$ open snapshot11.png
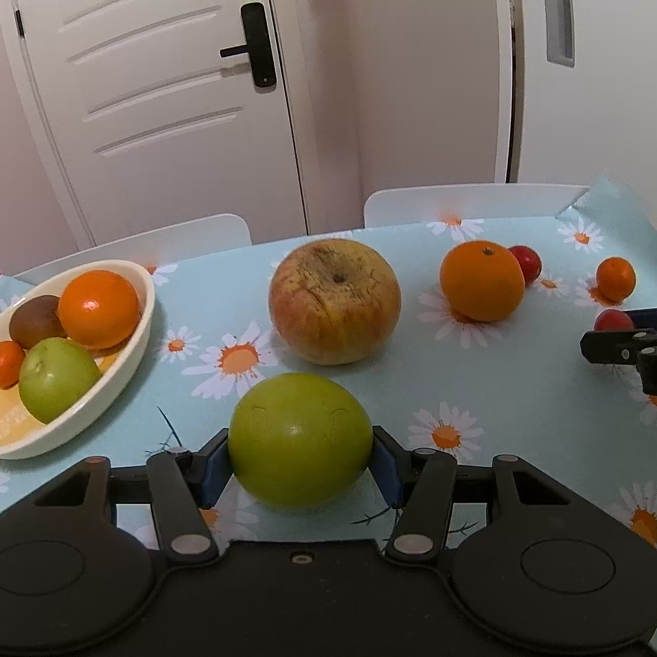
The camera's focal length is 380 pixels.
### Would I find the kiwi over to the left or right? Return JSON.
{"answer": "left"}

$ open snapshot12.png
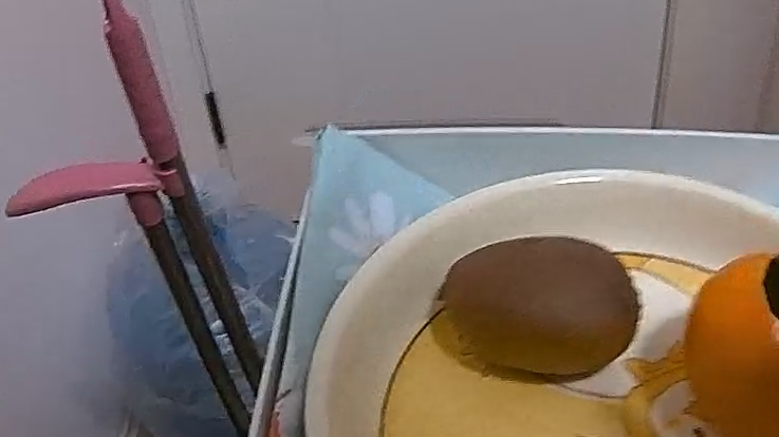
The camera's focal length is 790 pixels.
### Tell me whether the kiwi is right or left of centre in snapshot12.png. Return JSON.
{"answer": "right"}

